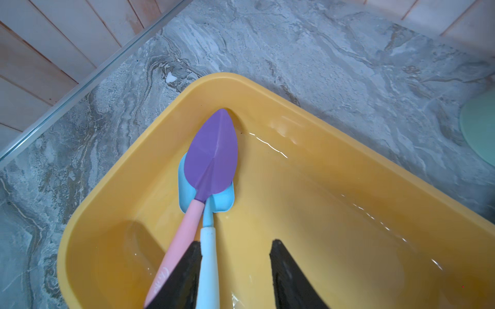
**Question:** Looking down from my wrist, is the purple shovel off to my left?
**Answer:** Yes

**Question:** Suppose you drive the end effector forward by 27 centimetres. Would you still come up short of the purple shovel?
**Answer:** No

